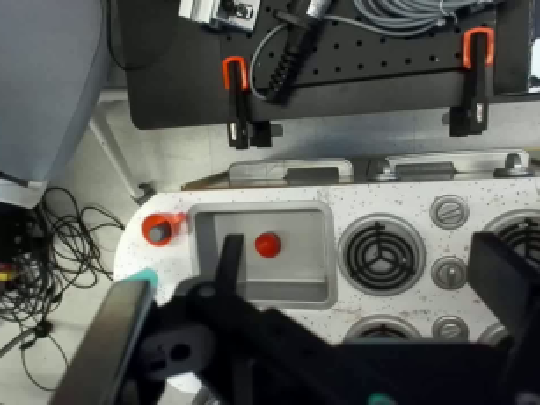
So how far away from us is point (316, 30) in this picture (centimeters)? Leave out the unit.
47.3
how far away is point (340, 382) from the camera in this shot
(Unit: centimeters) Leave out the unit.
7.2
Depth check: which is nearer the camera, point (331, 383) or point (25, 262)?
point (331, 383)
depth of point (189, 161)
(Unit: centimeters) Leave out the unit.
131.8
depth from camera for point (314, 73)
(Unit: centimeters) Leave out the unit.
49.2
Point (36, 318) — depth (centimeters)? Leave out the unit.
158.2
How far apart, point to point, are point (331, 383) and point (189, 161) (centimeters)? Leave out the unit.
128.4
